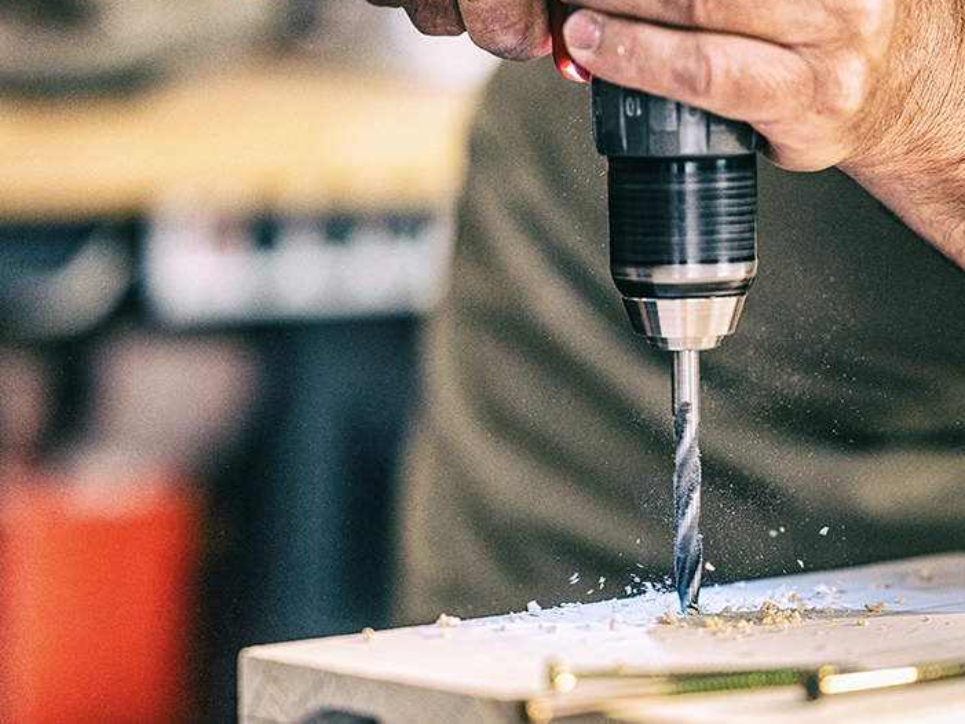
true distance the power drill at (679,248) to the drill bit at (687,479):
8.4 cm.
